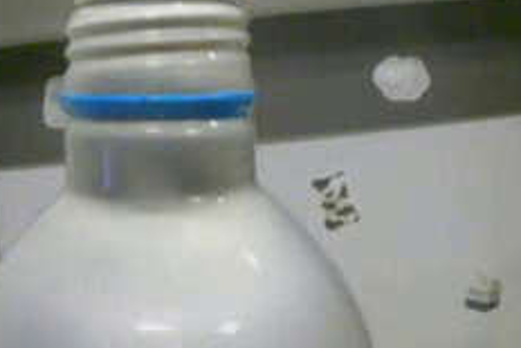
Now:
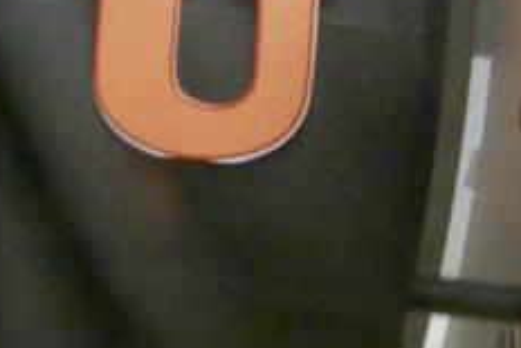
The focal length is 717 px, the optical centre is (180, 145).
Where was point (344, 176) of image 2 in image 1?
out of view
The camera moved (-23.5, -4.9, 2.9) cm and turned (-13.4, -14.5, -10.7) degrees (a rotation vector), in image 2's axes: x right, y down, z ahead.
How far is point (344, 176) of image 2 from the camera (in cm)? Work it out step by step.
Same point in image 1: out of view, so can't triangulate
Estimated depth ≈ 79.4 cm
